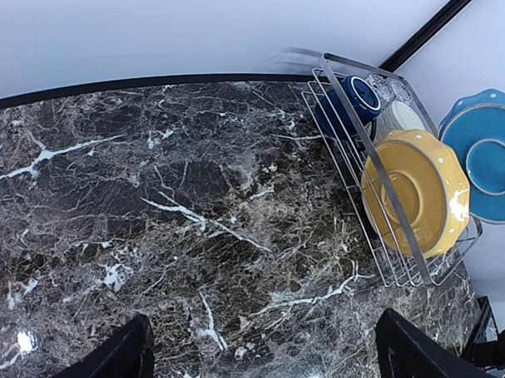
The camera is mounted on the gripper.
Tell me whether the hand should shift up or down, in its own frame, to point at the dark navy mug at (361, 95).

up

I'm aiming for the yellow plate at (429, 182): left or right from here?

right

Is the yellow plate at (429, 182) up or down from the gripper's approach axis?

down

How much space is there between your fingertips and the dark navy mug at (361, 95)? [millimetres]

415 millimetres

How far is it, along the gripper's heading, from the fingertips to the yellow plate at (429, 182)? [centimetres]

22.4 centimetres

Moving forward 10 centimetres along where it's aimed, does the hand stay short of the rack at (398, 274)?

yes

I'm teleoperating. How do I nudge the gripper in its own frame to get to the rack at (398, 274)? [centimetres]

right 24.2 centimetres, then down 24.9 centimetres, then forward 27.9 centimetres

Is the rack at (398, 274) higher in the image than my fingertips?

yes

